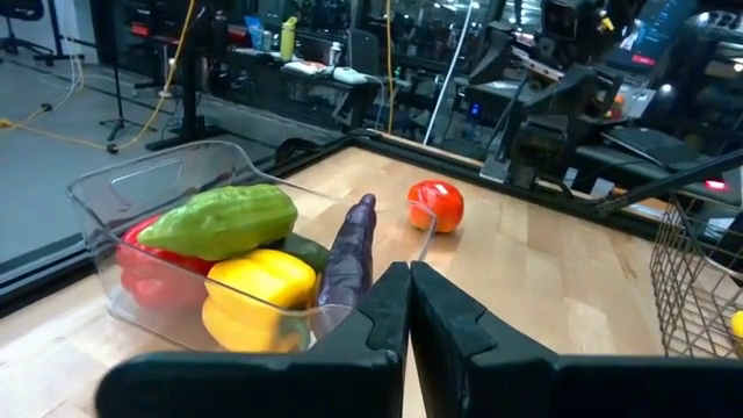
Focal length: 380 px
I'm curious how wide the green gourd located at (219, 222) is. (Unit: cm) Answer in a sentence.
The width across the green gourd located at (219, 222) works out to 4.9cm.
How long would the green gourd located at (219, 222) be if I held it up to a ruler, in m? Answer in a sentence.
The physical length of the green gourd located at (219, 222) comes to roughly 0.113m.
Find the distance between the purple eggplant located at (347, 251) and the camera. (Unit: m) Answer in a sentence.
Along the camera's viewing axis, the purple eggplant located at (347, 251) is 0.288m out.
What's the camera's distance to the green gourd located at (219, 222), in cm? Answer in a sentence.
From the viewpoint of this photo, the green gourd located at (219, 222) is 25.3cm away.
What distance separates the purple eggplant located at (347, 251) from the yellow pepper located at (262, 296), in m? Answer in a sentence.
The purple eggplant located at (347, 251) and the yellow pepper located at (262, 296) are 0.071m apart.
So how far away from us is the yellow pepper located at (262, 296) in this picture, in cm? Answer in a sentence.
The yellow pepper located at (262, 296) appears at a camera distance of 24.9cm.
